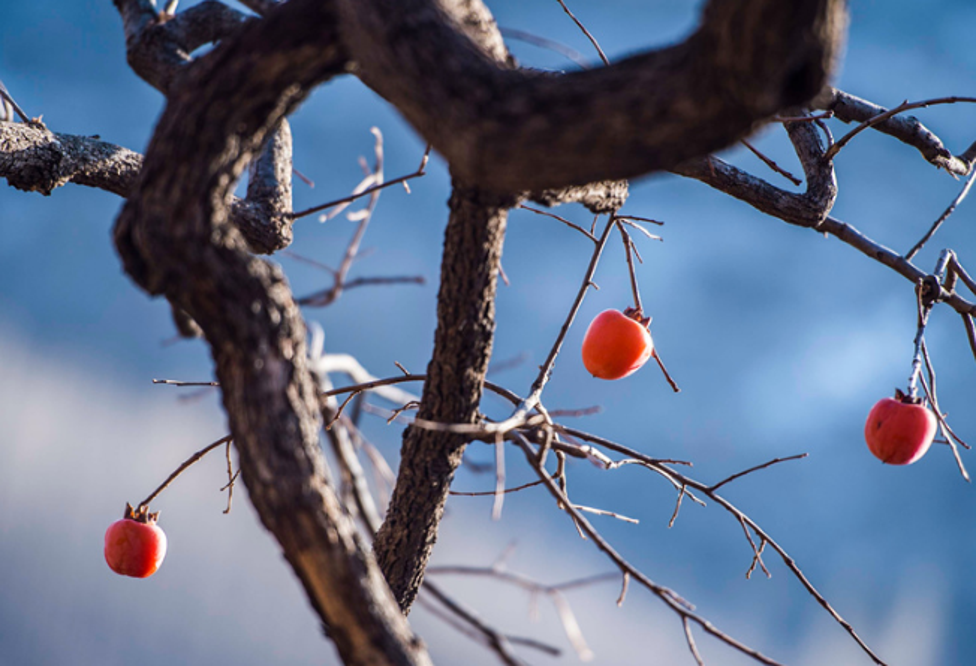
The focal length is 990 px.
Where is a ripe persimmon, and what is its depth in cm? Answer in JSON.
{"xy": [617, 344], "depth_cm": 92.0}
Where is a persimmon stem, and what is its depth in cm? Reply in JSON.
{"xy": [630, 267], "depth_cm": 86.0}
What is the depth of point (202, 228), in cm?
58.5
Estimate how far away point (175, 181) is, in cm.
58.9
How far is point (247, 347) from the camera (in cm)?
57.4
